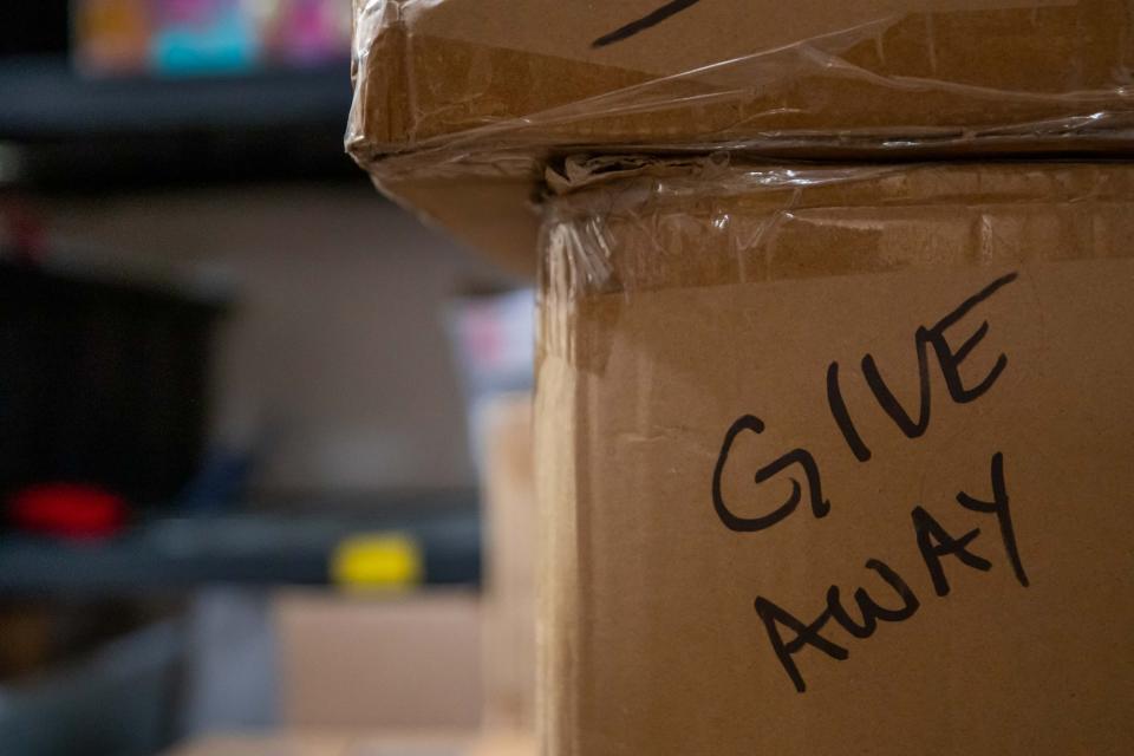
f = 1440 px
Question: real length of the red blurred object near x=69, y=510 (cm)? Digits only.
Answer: 12.8

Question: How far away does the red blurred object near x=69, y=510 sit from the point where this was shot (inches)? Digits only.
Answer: 61.9

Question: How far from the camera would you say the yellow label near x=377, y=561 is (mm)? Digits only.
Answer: 1475

